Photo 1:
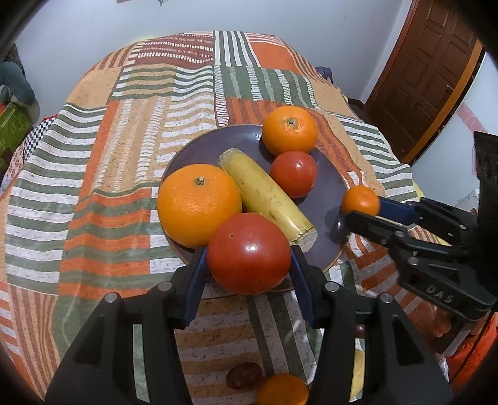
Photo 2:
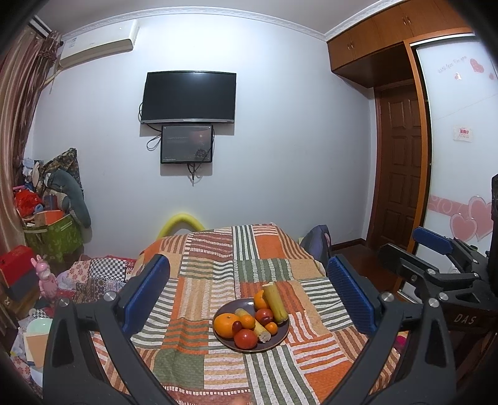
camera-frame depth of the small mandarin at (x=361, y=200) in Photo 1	13 centimetres
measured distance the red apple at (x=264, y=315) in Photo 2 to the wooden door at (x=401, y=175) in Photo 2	203 centimetres
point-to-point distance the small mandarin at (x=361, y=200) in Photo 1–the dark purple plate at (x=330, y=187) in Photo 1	7 centimetres
